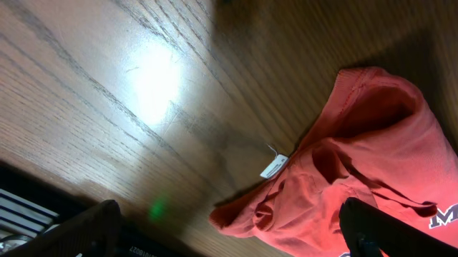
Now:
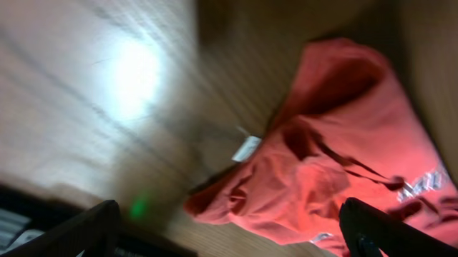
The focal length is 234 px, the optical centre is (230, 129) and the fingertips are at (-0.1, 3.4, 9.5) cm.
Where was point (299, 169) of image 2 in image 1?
[325, 189]
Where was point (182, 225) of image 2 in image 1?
[199, 230]
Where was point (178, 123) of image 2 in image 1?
[205, 129]
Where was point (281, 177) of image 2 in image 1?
[308, 196]
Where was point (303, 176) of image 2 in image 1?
[329, 196]
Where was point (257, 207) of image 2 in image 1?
[283, 223]
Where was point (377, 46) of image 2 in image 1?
[412, 78]
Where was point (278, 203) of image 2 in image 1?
[303, 221]
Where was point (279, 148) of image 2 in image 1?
[307, 169]
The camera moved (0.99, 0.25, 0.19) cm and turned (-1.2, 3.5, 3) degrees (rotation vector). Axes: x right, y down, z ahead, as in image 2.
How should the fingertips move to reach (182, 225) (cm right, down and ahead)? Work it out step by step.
Same point in image 1: (199, 230)
Lens distortion: small
Corrected for the turn = (199, 230) rotated by (1.2, -3.5, -3) degrees = (190, 227)
Disparity in x = 190 - 182 = 8 px, too small to triangulate
Depth ≈ 27.9 cm
Right of the camera ≈ -5.9 cm
Down from the camera ≈ 11.6 cm
Offset = (right, down, depth) - fingertips = (-5.9, 11.6, 27.9) - (-0.1, 3.4, 9.5) = (-5.8, 8.2, 18.4) cm
Would closing now pinch that exact spot? no
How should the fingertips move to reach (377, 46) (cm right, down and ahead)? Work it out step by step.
Same point in image 1: (412, 78)
Lens distortion: too large to triangulate
Depth ≈ 16.4 cm
Right of the camera = (x - centre x) · depth / focal length = (377 - 230) · 16.4 / 234 = 10.3 cm
Down from the camera = (y - centre y) · depth / focal length = (46 - 129) · 16.4 / 234 = -5.8 cm
Offset = (right, down, depth) - fingertips = (10.3, -5.8, 16.4) - (-0.1, 3.4, 9.5) = (10.4, -9.2, 6.9) cm
Would closing now pinch that exact spot? no
